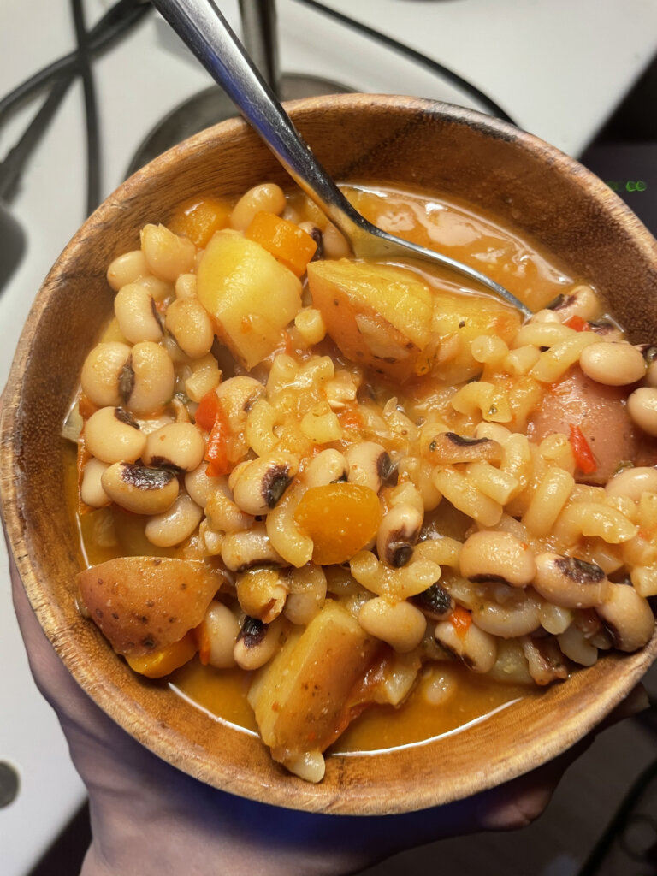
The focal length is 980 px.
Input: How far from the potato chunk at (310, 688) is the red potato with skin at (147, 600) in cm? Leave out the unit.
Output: 3.3
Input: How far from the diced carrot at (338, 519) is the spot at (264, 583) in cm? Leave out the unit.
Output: 1.8
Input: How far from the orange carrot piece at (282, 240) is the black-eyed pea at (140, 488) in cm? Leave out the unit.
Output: 5.8
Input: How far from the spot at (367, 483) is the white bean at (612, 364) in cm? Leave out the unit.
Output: 5.1
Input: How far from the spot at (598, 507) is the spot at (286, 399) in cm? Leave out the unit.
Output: 6.2
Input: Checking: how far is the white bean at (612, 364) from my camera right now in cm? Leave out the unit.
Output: 18.2
